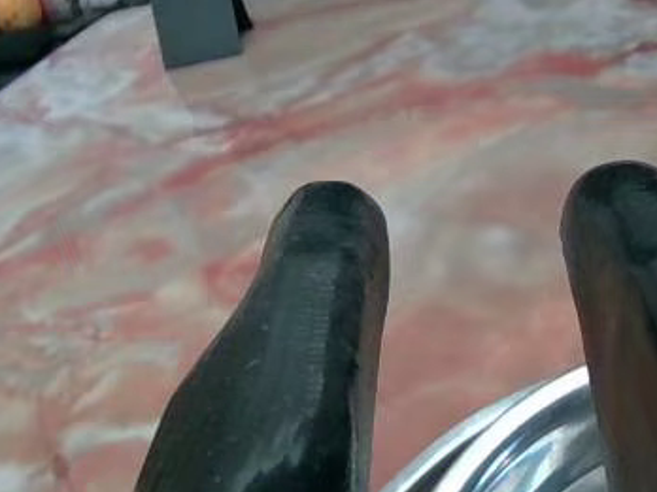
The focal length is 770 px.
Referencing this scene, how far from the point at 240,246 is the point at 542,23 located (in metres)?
0.30

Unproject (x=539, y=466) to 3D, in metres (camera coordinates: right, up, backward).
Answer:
(0.046, -0.048, -0.167)

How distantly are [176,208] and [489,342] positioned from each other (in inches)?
8.00

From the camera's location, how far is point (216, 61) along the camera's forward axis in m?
0.62

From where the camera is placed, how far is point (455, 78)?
47.8 centimetres

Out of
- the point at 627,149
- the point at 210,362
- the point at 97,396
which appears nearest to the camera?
the point at 210,362

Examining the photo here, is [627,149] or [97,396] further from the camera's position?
[627,149]

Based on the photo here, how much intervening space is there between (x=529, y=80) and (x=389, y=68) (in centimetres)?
10.7

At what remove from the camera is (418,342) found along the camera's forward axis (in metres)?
0.28

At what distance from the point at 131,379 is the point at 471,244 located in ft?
0.47

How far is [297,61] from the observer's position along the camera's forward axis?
576 mm

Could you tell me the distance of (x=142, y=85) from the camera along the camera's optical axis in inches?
23.93

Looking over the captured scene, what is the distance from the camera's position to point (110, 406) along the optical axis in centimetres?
29.2

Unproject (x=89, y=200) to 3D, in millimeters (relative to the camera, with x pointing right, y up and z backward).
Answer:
(-131, 26, -447)

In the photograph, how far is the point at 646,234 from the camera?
0.266ft

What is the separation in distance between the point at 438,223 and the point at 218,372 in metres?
0.28

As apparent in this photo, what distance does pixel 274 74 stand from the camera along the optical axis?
56.2 centimetres

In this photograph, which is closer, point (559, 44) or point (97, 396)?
point (97, 396)

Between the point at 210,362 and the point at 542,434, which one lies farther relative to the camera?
the point at 542,434

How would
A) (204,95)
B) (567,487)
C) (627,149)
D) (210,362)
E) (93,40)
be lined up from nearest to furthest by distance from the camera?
1. (210,362)
2. (567,487)
3. (627,149)
4. (204,95)
5. (93,40)

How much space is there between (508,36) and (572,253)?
457 millimetres

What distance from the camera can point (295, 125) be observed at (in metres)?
0.47

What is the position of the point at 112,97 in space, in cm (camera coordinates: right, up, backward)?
(-16.2, 11.3, -60.1)
